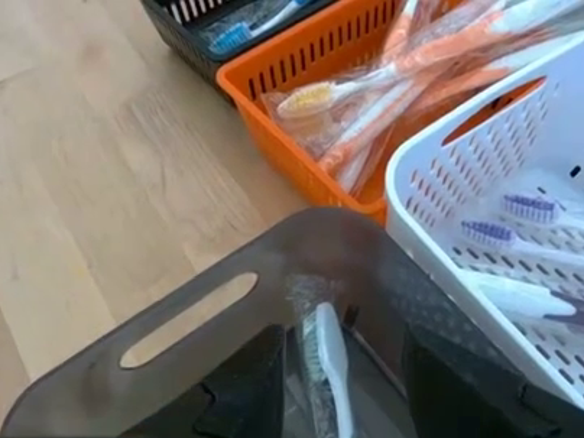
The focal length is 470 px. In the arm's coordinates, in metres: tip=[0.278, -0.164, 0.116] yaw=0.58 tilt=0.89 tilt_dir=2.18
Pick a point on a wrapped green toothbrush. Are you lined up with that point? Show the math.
Wrapped green toothbrush: at (328, 379)
Where the gripper would land if it went straight down: (332, 425)
Offset right in the picture ≈ -0.001 m
Offset up in the picture ≈ 0.017 m
Picture right, in the arm's axes = (cos(yaw), sin(yaw)) = (cos(0.58), sin(0.58)) = (0.836, 0.548)
Picture up, in the arm's axes = (-sin(yaw), cos(yaw)) = (-0.548, 0.836)
Move = offset right * picture right + offset up * picture up = -0.001 * (0.836, 0.548) + 0.017 * (-0.548, 0.836) = (-0.010, 0.014) m
Target = tip + move = (0.278, -0.164) + (-0.010, 0.014) = (0.268, -0.150) m
Length of the move = sqrt((-0.010)^2 + 0.014^2) = 0.017 m
Lined up (within 0.02 m)? 0.017 < 0.02, so yes
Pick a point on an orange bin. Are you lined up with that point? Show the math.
Orange bin: at (310, 117)
Where the gripper would land if it went straight down: (332, 425)
Offset right in the picture ≈ -0.006 m
Offset up in the picture ≈ 0.143 m
Picture right, in the arm's axes = (cos(yaw), sin(yaw)) = (cos(0.58), sin(0.58)) = (0.836, 0.548)
Picture up, in the arm's axes = (-sin(yaw), cos(yaw)) = (-0.548, 0.836)
Move = offset right * picture right + offset up * picture up = -0.006 * (0.836, 0.548) + 0.143 * (-0.548, 0.836) = (-0.083, 0.116) m
Target = tip + move = (0.278, -0.164) + (-0.083, 0.116) = (0.195, -0.048) m
Length of the move = sqrt((-0.083)^2 + 0.116^2) = 0.143 m
Lined up (within 0.02 m)? 0.143 >= 0.02, so no
